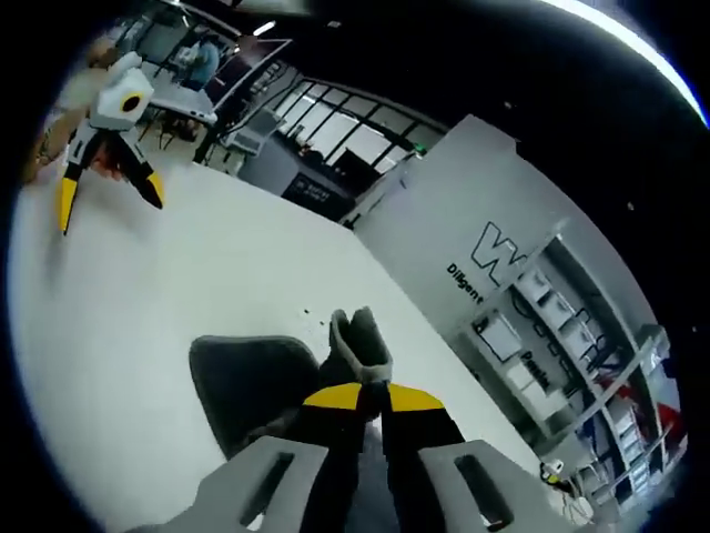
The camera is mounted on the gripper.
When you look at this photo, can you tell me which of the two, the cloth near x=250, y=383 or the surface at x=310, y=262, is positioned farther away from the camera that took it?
the surface at x=310, y=262

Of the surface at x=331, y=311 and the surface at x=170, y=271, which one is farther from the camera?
the surface at x=331, y=311

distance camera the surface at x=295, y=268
47.1 cm

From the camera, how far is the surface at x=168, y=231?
25.2 cm

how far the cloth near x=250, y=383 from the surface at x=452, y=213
263.3 cm

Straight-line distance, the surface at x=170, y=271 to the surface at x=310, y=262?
33.8 cm

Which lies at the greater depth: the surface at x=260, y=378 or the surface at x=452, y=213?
the surface at x=452, y=213

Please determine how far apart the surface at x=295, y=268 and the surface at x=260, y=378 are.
28.5 cm

